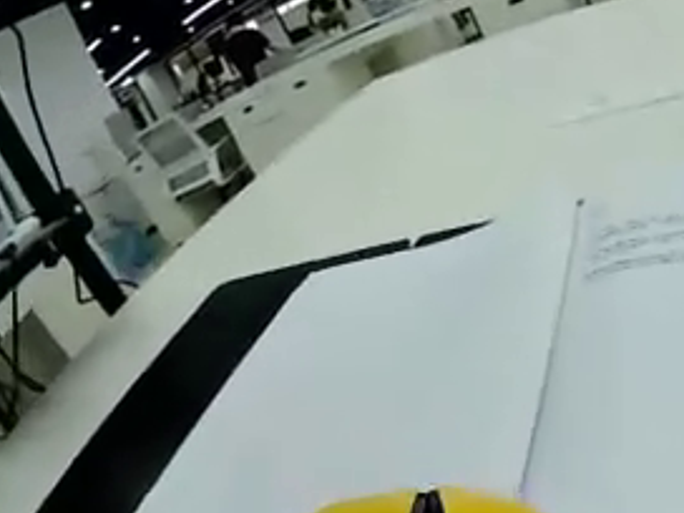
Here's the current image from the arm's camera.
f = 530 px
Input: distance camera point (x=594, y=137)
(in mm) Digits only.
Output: 322
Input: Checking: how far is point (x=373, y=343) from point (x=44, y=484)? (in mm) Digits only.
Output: 252
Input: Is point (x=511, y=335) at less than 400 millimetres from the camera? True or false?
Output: True
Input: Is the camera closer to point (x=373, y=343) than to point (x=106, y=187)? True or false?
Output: True
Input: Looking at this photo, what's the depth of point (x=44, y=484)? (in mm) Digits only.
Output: 294
